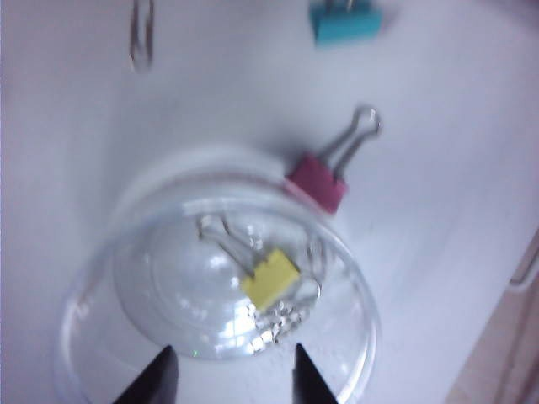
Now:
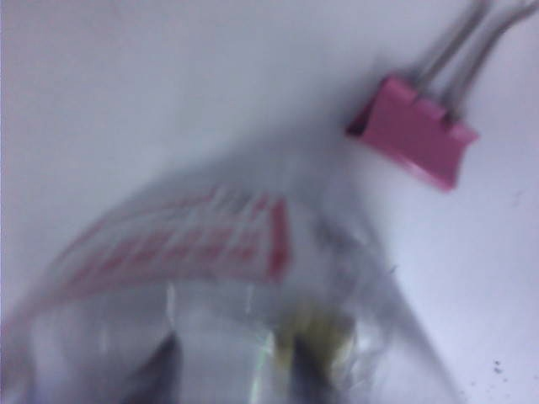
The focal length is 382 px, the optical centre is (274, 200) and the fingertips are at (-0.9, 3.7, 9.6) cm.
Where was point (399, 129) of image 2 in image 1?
[310, 180]
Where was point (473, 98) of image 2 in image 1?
[348, 171]
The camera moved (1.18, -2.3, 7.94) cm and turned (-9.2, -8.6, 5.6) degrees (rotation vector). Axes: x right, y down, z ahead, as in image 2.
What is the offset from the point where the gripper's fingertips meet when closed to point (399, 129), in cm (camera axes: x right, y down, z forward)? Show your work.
In image 1: (310, 180)
Lens distortion: small
Without the rotation = (310, 180) rotated by (9.2, 8.6, -5.6) degrees = (365, 110)
Shift in x = 365 − 399 = -34 px
Pixels from centre = 365 − 274 = 91 px
Depth = (focal length × move right − pixels from centre × move ahead) / shift = (382 × 1.18 − 91 × 7.94) / (-34) = (450.76 − 722.54) / (-34) = -271.78 / (-34) = 8.0 cm
Right of the camera = (x − centre x) × depth / focal length = (399 − 274) × 8.0 / 382 = 2.6 cm
Down from the camera = (y − centre y) × depth / focal length = (129 − 200) × 8.0 / 382 = -1.5 cm
Offset = (right, down, depth) − fingertips = (2.6, -1.5, 8.0) − (-0.9, 3.7, 9.6) = (3.5, -5.2, -1.6) cm
Is that point where the fingertips would close? no
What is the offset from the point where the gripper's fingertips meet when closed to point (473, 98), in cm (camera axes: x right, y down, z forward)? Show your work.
In image 1: (348, 171)
Lens distortion: small
Without the rotation = (348, 171) rotated by (9.2, 8.6, -5.6) degrees = (406, 95)
Shift in x = 406 − 473 = -67 px
Pixels from centre = 406 − 274 = 132 px
Depth = (focal length × move right − pixels from centre × move ahead) / shift = (382 × 1.18 − 132 × 7.94) / (-67) = (450.76 − 1048.08) / (-67) = -597.32 / (-67) = 8.9 cm
Right of the camera = (x − centre x) × depth / focal length = (473 − 274) × 8.9 / 382 = 4.6 cm
Down from the camera = (y − centre y) × depth / focal length = (98 − 200) × 8.9 / 382 = -2.4 cm
Offset = (right, down, depth) − fingertips = (4.6, -2.4, 8.9) − (-0.9, 3.7, 9.6) = (5.5, -6.1, -0.7) cm
Is that point where the fingertips would close? no
